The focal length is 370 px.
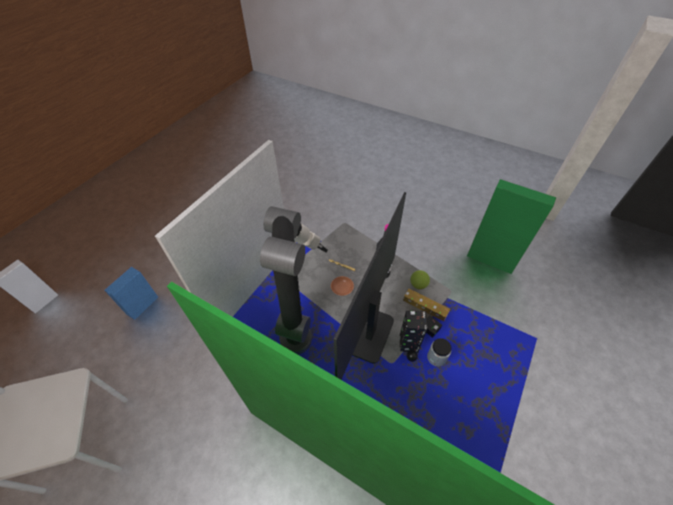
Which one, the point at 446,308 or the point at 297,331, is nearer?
the point at 297,331

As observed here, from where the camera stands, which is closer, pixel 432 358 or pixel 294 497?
pixel 432 358

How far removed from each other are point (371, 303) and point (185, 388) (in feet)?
5.341

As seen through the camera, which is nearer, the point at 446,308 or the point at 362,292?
the point at 362,292

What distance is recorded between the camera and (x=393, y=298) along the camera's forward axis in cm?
157.8

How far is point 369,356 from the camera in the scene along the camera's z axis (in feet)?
4.616

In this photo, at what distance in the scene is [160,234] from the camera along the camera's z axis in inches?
46.39

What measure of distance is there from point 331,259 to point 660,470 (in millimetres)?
2121

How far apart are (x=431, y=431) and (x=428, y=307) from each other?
0.461 m

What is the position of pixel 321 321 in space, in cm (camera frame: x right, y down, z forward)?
(-6.0, 28.1, 151.5)

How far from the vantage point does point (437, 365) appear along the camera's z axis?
1.380m

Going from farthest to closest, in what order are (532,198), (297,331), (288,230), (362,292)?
1. (532,198)
2. (297,331)
3. (288,230)
4. (362,292)

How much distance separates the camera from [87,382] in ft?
6.100

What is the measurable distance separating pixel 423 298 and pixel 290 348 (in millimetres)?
576

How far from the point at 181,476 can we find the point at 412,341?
1559 millimetres

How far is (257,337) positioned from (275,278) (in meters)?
0.190

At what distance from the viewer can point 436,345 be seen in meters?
1.334

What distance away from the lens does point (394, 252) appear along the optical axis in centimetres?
146.0

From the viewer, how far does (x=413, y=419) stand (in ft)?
4.182

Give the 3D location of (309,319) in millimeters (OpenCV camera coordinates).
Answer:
(-101, 247, 1366)

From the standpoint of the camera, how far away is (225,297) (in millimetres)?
1644

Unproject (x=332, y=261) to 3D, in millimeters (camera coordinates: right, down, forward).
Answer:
(-17, 40, 1694)

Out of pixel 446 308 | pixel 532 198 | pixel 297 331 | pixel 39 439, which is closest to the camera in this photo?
pixel 297 331
